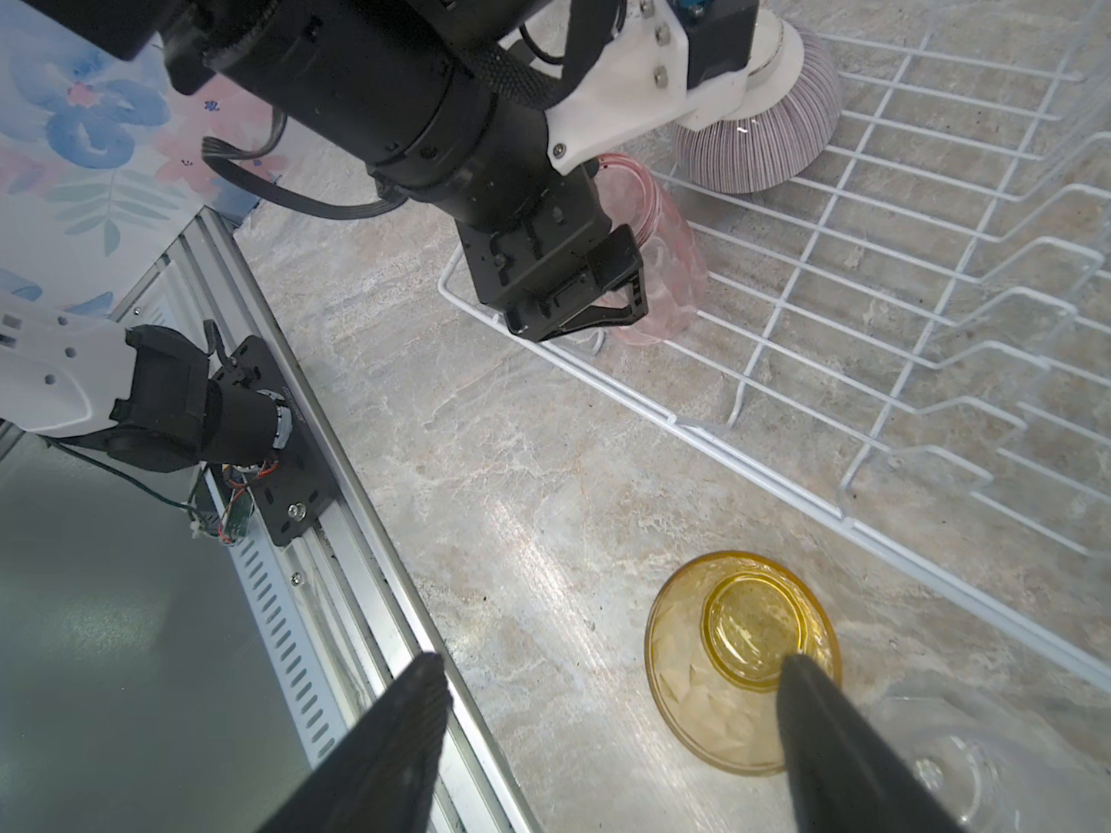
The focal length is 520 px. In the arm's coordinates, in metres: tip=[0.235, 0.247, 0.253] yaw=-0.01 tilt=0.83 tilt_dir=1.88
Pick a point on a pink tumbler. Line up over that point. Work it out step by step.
Pink tumbler: at (637, 202)
Where the gripper would land: (735, 596)
Offset right in the picture ≈ -0.024 m
Offset up in the picture ≈ 0.187 m
Picture right, in the arm's axes = (cos(yaw), sin(yaw)) = (cos(-0.01), sin(-0.01)) = (1.000, -0.010)
Picture up, in the arm's axes = (-sin(yaw), cos(yaw)) = (0.010, 1.000)
Move = offset right · picture right + offset up · picture up = -0.024 · (1.000, -0.010) + 0.187 · (0.010, 1.000) = (-0.022, 0.187) m
Goal = tip + move = (0.235, 0.247) + (-0.022, 0.187) = (0.213, 0.434) m
Distance to move = √((-0.022)² + 0.187²) = 0.188 m
Lined up to begin with (within 0.02 m)? 0.188 ≥ 0.02, so no
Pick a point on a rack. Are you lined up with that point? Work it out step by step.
Rack: at (1052, 308)
Where the gripper would land: (735, 596)
Offset right in the picture ≈ 0.190 m
Offset up in the picture ≈ 0.145 m
Picture right, in the arm's axes = (cos(yaw), sin(yaw)) = (cos(-0.01), sin(-0.01)) = (1.000, -0.010)
Picture up, in the arm's axes = (-sin(yaw), cos(yaw)) = (0.010, 1.000)
Move = offset right · picture right + offset up · picture up = 0.190 · (1.000, -0.010) + 0.145 · (0.010, 1.000) = (0.191, 0.143) m
Goal = tip + move = (0.235, 0.247) + (0.191, 0.143) = (0.426, 0.390) m
Distance to move = √(0.191² + 0.143²) = 0.239 m
Lined up (within 0.02 m)? 0.239 ≥ 0.02, so no
